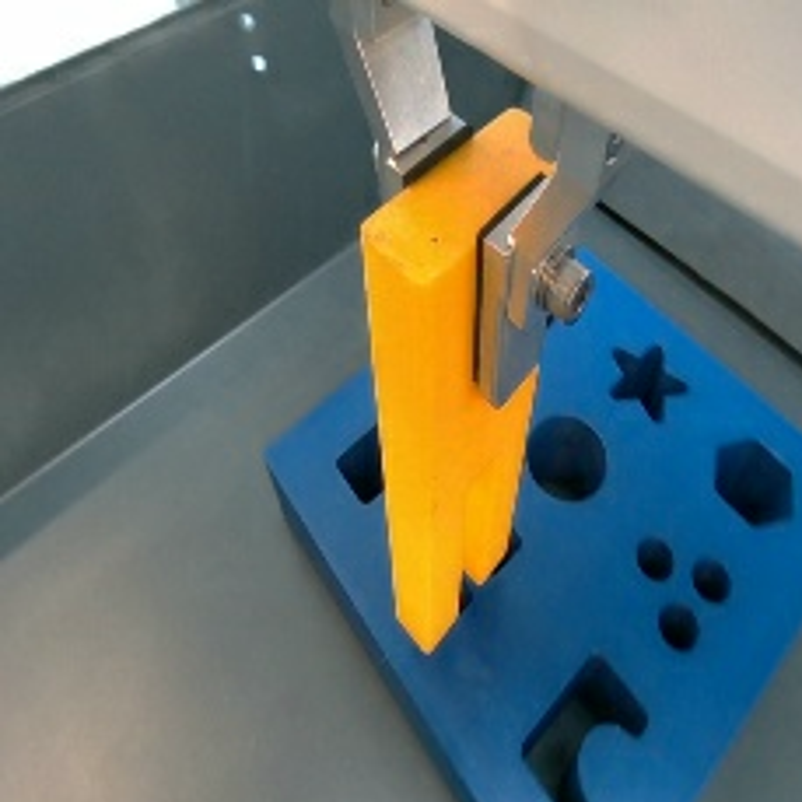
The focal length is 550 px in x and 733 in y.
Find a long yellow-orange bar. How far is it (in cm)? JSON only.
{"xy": [453, 464], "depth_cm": 15.9}
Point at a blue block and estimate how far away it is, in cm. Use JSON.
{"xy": [677, 534], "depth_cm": 27.0}
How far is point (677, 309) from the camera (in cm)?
40.9
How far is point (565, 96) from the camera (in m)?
0.079
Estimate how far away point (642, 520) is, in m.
0.273
